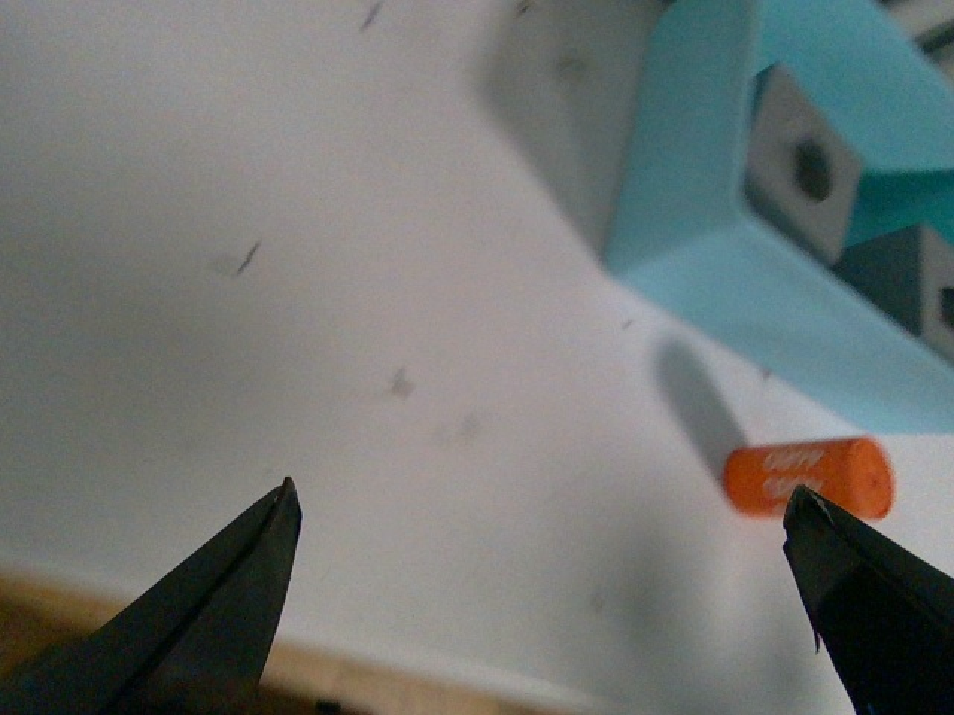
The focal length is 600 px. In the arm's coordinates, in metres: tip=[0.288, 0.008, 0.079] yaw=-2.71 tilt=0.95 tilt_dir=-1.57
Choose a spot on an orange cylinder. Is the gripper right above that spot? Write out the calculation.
Orange cylinder: pixel (850, 469)
Where the gripper would land: (280, 522)
Gap right in the image ≈ 0.264 m
Gap up in the image ≈ 0.035 m
Image right, in the arm's axes = (cos(yaw), sin(yaw)) = (cos(-2.71), sin(-2.71)) = (-0.908, -0.418)
Image up, in the arm's axes = (-sin(yaw), cos(yaw)) = (0.418, -0.908)
Move = gap right * image right + gap up * image up = 0.264 * (-0.908, -0.418) + 0.035 * (0.418, -0.908) = (-0.225, -0.142) m
Target = tip + move = (0.288, 0.008) + (-0.225, -0.142) = (0.063, -0.134) m
Distance to move = sqrt((-0.225)^2 + (-0.142)^2) = 0.266 m
Lined up (within 0.02 m)? 0.266 >= 0.02, so no
